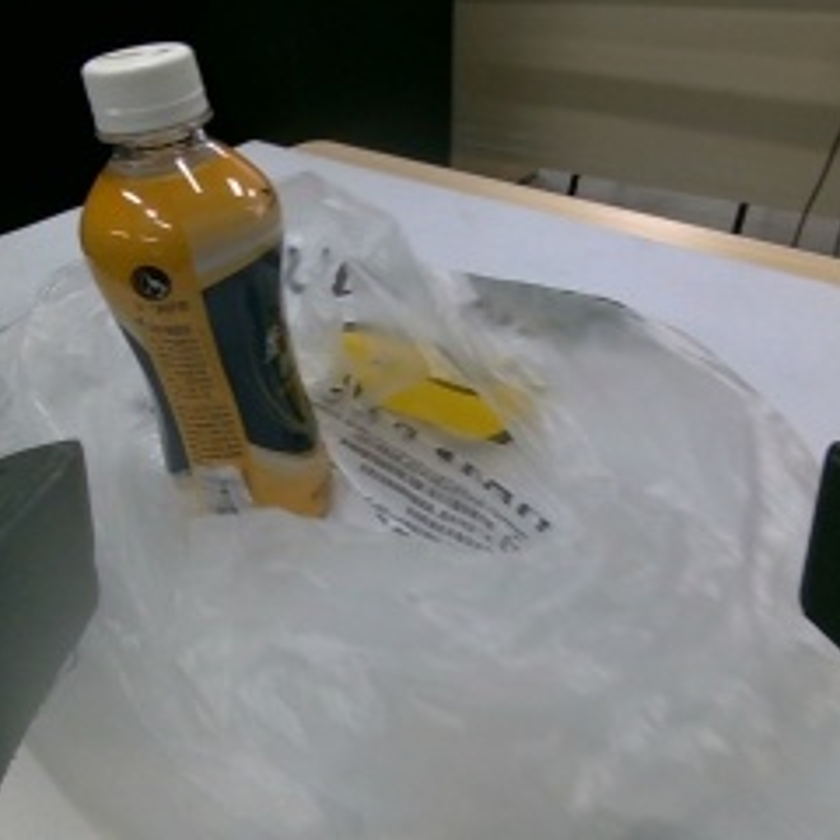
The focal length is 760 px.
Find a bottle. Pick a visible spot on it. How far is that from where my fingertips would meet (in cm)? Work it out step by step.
Where the fingertips would meet: at (437, 463), depth ~ 11.2 cm
Bottle: at (208, 299), depth ~ 21.8 cm
Forward = object depth - fingertip depth = 21.8 - 11.2 = 10.6 cm
Right of the fingertips ~ -5.7 cm
Down from the fingertips ~ -4.1 cm
Distance = sqrt(forward**2 + right**2 + down**2) = sqrt(10.6**2 + (-5.7)**2 + (-4.1)**2) = 12.7 cm
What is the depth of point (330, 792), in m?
0.206
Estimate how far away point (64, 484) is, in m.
0.085
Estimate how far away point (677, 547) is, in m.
0.256
